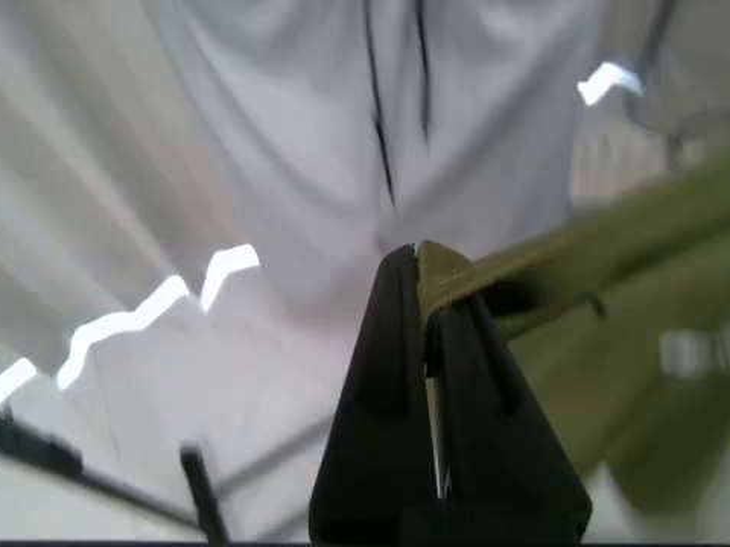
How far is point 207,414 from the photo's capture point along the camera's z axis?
1164mm

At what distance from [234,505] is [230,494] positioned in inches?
0.99

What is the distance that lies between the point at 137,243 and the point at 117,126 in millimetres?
312

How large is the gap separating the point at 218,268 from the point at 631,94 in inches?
56.96

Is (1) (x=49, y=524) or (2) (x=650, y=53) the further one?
(2) (x=650, y=53)

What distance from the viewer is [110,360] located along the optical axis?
4.264 feet

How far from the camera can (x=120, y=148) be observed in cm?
104.7

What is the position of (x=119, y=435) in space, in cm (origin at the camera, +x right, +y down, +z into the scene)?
(-57.8, 38.2, 116.8)

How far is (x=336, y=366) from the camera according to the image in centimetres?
117.9

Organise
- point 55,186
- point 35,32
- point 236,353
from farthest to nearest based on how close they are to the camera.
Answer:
1. point 236,353
2. point 55,186
3. point 35,32

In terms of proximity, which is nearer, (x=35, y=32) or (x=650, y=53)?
(x=35, y=32)

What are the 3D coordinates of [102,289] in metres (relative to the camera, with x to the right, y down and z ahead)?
(-0.663, 0.041, 1.258)

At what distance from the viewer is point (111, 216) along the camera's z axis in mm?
1142

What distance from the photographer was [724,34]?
4.241 ft

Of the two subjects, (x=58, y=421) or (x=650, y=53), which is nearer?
(x=58, y=421)

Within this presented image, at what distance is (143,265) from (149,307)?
0.465 ft

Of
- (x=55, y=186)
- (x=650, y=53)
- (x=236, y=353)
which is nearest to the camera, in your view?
(x=55, y=186)

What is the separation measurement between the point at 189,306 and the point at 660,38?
157.8cm

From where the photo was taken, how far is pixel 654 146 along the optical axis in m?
0.857

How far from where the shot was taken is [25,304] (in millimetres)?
1168

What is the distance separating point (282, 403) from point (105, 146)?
2.201 ft

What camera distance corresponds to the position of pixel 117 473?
1108mm

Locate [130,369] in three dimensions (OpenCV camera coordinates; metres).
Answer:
(-0.601, 0.248, 1.271)
